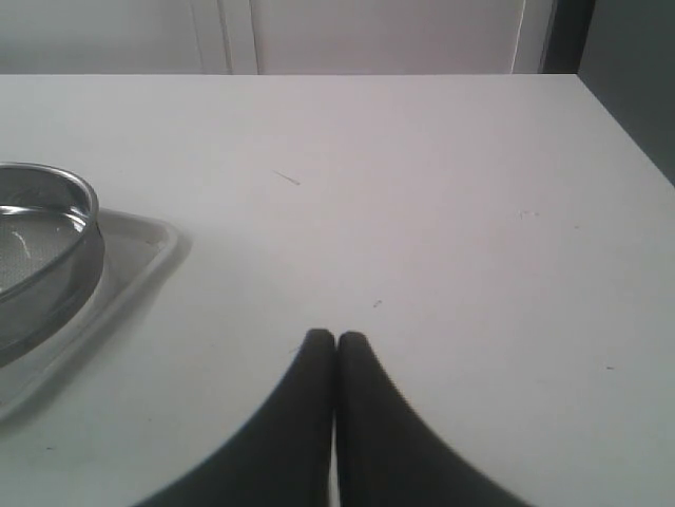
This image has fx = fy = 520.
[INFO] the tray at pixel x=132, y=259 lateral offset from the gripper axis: Left 15 centimeters
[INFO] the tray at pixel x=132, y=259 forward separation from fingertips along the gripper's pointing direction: 26 centimeters
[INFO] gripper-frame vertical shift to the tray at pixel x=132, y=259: Down 9 centimeters
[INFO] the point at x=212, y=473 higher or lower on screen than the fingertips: Lower
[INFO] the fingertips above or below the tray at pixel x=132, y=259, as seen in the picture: Below
